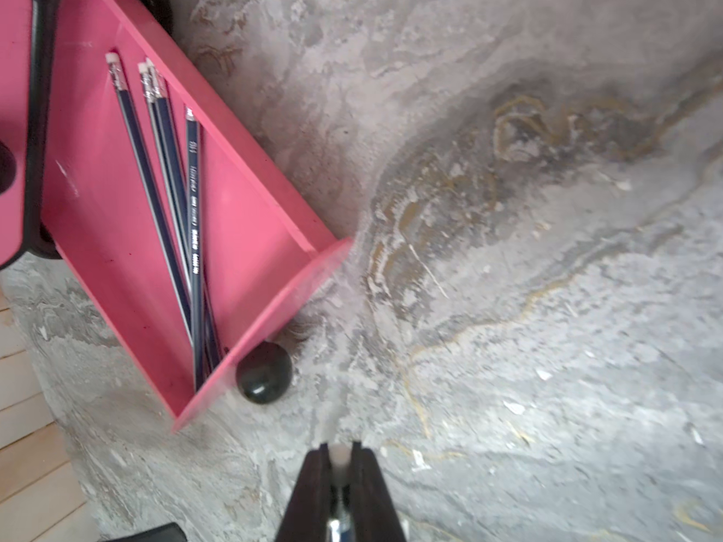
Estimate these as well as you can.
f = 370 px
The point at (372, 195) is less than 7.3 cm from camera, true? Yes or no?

No.

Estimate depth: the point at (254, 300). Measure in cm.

It's about 21.2 cm away.

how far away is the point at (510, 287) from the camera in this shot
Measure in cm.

Close to 14.7 cm.

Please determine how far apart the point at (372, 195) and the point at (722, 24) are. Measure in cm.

Approximately 11.7 cm.

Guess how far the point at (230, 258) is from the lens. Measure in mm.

Depth: 213 mm.

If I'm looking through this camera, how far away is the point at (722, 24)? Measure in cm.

Somewhere near 10.2 cm.

